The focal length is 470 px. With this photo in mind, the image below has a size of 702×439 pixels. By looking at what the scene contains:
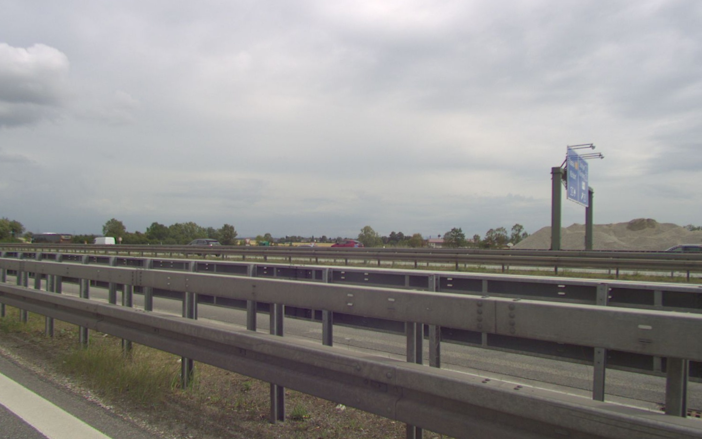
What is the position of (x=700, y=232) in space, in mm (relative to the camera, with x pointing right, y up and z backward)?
(49926, -1956, -71828)

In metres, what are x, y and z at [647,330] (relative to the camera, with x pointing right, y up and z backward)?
(4.74, -1.73, -7.93)

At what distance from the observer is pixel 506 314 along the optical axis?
9.21m

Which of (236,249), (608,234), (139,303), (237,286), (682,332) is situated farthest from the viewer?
(608,234)

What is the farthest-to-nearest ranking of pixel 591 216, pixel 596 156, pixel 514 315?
pixel 591 216 → pixel 596 156 → pixel 514 315

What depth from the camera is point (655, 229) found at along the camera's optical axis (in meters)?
77.0

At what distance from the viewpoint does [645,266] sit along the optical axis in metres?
16.8

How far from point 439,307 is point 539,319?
6.86ft

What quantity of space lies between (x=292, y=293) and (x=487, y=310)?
5042 millimetres

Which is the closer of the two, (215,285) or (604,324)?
(604,324)

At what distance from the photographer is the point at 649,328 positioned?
8.02 m

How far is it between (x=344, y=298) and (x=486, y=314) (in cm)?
360

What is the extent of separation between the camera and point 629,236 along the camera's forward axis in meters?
77.3

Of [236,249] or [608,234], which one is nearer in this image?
[236,249]

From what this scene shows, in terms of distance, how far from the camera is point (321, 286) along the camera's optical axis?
5192mm

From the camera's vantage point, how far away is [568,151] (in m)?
38.4

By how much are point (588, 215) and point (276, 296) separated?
46.1 meters

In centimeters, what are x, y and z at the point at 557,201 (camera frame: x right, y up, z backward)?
(1541, 129, -3684)

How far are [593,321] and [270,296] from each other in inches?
277

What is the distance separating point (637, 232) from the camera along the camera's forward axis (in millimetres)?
77539

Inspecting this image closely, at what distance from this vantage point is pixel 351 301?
10896 mm

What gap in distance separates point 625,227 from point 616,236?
2.52m

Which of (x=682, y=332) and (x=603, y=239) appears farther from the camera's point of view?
(x=603, y=239)
